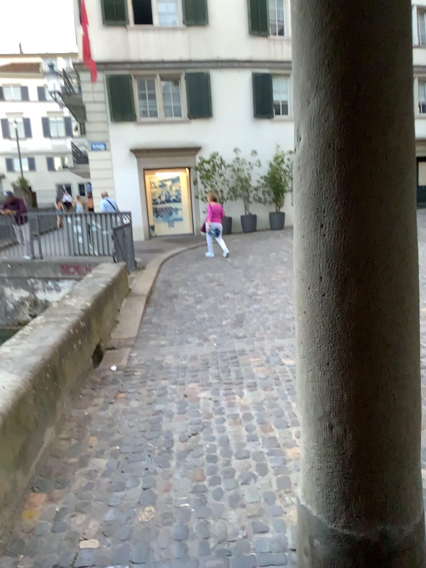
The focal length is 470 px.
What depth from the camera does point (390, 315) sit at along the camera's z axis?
4.44ft

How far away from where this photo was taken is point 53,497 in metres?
2.48

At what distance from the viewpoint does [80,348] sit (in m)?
4.19

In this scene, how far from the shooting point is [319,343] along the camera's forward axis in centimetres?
143

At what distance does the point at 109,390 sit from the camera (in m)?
3.92

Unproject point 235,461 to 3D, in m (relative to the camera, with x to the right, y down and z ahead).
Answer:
(0.13, 1.05, 2.67)

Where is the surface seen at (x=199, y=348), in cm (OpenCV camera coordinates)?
(-12, 71, 472)

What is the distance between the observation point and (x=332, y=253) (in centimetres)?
135

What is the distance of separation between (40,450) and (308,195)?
233 centimetres

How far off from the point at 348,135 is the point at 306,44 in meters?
0.29

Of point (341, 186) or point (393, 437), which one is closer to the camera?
point (341, 186)

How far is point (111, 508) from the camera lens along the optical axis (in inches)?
92.5

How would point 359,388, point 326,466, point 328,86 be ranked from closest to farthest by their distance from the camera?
point 328,86
point 359,388
point 326,466

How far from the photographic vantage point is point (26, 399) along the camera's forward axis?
2.63 meters

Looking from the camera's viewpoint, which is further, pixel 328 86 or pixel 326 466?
pixel 326 466

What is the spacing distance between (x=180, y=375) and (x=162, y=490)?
170 centimetres

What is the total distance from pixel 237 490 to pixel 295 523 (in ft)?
2.28

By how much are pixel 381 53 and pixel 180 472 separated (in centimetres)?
225

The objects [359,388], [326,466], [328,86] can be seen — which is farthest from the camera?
[326,466]

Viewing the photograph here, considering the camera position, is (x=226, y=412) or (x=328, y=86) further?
(x=226, y=412)

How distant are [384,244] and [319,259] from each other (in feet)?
0.60

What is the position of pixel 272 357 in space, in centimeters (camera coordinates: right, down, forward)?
(55, 72, 428)

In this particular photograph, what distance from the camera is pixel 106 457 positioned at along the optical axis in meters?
2.86
